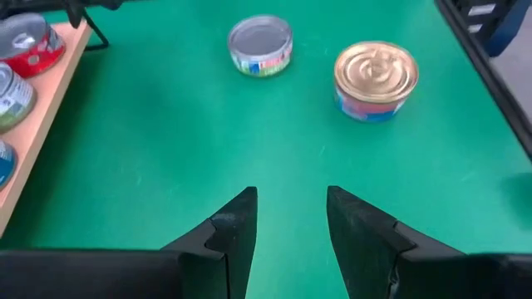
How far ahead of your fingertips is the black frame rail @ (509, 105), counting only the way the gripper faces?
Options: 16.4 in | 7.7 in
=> 7.7 in
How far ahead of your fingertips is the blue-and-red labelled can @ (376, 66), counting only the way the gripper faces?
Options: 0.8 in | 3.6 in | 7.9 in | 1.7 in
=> 7.9 in
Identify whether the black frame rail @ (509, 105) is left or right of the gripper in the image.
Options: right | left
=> right
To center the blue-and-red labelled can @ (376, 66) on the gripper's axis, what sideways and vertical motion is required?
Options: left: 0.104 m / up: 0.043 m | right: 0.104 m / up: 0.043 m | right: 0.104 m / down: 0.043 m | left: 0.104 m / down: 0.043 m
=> right: 0.104 m / up: 0.043 m
